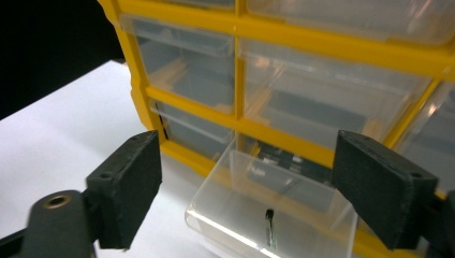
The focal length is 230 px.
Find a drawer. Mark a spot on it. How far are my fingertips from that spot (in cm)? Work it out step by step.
Where the fingertips would meet: pixel (245, 142), depth ≈ 11.2 cm
Drawer: pixel (314, 95), depth ≈ 17.0 cm
Ahead = object depth − fingertip depth = 17.0 − 11.2 = 5.8 cm
Right of the fingertips ≈ 5.6 cm
Down from the fingertips ≈ -3.1 cm
Total distance = √(ahead² + right² + down²) = √(5.8² + 5.6² + (-3.1)²) = 8.6 cm
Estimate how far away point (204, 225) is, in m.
0.173
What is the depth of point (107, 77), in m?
0.511
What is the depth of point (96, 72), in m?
0.528
